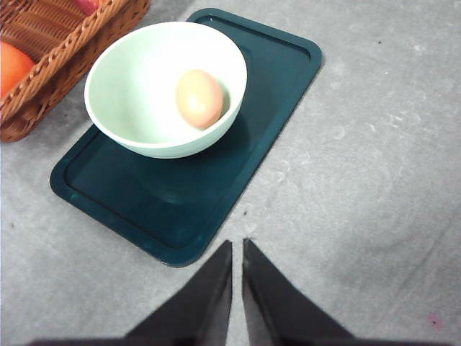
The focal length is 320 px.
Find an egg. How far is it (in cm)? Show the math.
Pixel: (199, 98)
Endpoints: (175, 99), (224, 99)
Size in pixels = 224 - 175 = 49 px
Real size ≈ 4.5 cm
Depth = focal length × real size / size in pixels = 320 × 4.5 / 49 = 29.4 cm
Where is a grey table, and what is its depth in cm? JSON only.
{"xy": [374, 180], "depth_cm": 28.2}
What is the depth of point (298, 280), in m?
0.252
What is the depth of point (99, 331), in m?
0.244
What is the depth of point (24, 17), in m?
0.397
